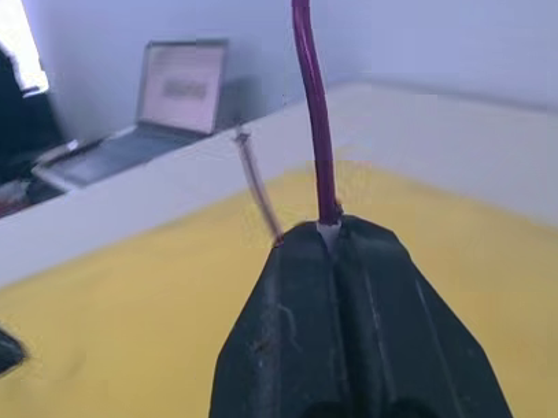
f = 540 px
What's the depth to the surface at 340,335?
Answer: Looks like 6.7 centimeters.
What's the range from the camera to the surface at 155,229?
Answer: It's 50.6 centimeters away.
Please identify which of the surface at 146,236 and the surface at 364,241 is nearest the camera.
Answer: The surface at 364,241, I think.
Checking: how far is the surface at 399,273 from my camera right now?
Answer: I'd say 7.7 centimeters.
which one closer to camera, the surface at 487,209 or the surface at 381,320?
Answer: It's the surface at 381,320.
